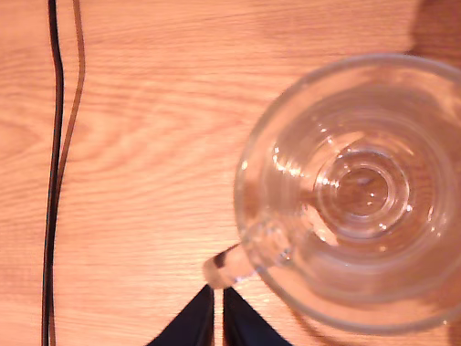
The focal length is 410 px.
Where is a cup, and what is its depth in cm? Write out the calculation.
Position in the image: (366, 181)
Edge pixels: (334, 326), (421, 59)
Span in the image = sqrt((421 - 334)^2 + (326 - 59)^2) = 281 px
Physical span ≈ 13.2 cm
Depth = focal length * physical span / span in the image = 410 * 13.2 / 281 = 19.3 cm
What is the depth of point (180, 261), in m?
0.23
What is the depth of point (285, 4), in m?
0.21
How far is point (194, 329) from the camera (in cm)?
10.0
